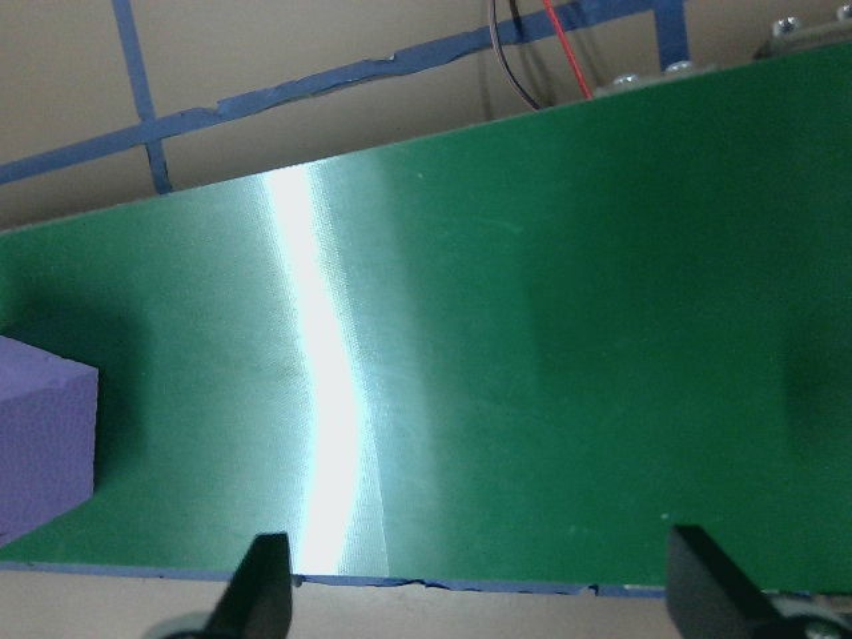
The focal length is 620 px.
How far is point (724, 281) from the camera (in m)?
0.17
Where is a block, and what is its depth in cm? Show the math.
Pixel: (48, 392)
Edges: (48, 353), (48, 521)
Size in pixels = 521 - 353 = 168 px
True size ≈ 6.7 cm
Depth = focal length * true size / size in pixels = 620 * 6.7 / 168 = 24.7 cm
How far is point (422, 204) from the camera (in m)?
0.19
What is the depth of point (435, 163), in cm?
18.9
